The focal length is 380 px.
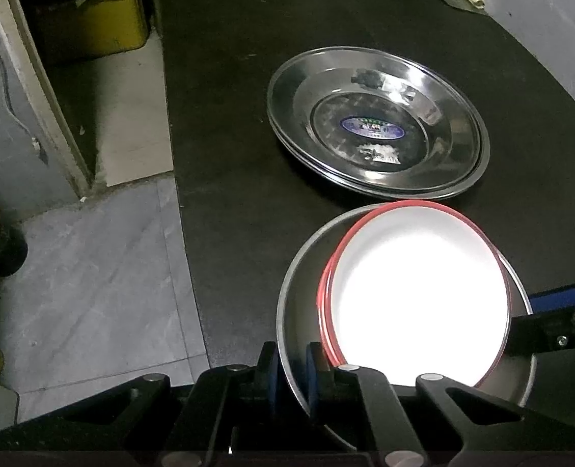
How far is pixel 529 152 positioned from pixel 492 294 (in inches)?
8.93

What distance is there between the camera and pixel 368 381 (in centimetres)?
9.3

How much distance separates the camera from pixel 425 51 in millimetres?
371

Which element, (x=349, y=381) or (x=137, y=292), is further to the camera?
(x=137, y=292)

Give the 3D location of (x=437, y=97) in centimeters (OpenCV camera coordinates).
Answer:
(12.3, -11.4, 28.4)

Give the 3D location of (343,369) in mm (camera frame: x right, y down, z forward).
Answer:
(16, 39, 104)

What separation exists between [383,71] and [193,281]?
0.757 feet

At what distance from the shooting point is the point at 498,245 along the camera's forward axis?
0.791 ft

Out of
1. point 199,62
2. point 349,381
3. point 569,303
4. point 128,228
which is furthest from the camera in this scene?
point 128,228

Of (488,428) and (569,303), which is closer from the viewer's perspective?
(488,428)

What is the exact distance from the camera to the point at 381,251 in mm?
162

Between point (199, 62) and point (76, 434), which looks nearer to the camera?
point (76, 434)

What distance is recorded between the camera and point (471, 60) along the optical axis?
376mm

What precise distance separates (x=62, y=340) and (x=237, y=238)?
93.3 centimetres

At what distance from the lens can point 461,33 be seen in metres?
0.414

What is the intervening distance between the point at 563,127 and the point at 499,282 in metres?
0.317

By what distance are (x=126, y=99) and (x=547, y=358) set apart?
1.574 m

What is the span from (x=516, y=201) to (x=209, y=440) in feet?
0.953

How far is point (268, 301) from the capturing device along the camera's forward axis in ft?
0.690

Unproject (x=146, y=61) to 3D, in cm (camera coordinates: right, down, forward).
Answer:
(-63.8, -78.6, 151.9)

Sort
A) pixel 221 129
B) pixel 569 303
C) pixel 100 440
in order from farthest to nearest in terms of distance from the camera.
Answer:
pixel 221 129, pixel 569 303, pixel 100 440

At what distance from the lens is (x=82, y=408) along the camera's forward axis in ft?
0.233

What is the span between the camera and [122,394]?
3.16 inches
